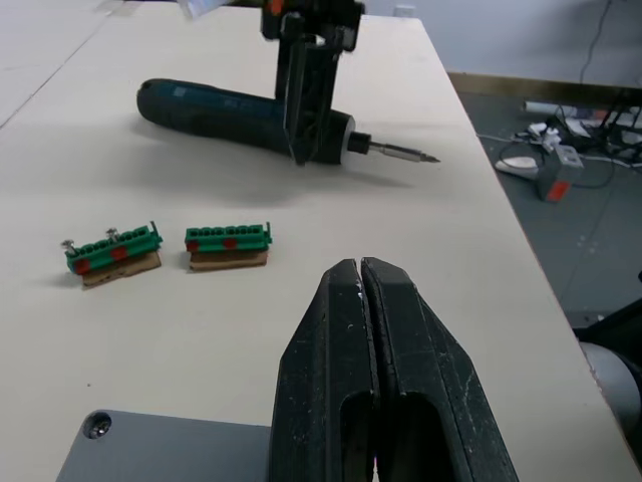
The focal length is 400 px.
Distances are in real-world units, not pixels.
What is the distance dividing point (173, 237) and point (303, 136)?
0.100 m

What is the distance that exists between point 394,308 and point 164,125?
0.974 ft

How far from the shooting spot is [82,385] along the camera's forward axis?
0.558 feet

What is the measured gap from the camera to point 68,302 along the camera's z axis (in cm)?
20.2

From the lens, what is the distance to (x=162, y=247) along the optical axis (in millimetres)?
230

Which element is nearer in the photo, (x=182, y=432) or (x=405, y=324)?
(x=405, y=324)

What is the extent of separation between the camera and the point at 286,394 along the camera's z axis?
6.0 cm

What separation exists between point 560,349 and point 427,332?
171 millimetres

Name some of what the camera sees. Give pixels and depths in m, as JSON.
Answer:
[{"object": "flat grey lid", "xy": [150, 447], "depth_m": 0.099}]

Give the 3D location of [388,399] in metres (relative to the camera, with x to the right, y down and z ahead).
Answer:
(0.010, 0.024, 0.060)

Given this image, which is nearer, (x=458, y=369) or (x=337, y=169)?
(x=458, y=369)

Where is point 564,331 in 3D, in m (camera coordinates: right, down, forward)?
(0.128, 0.048, 0.206)

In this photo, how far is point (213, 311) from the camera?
202 millimetres

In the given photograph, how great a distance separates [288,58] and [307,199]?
89 millimetres

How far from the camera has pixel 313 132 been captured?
24.5 cm

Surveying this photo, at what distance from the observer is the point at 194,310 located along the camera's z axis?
0.202 metres

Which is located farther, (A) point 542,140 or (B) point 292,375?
(A) point 542,140

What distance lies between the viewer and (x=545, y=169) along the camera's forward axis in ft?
3.884
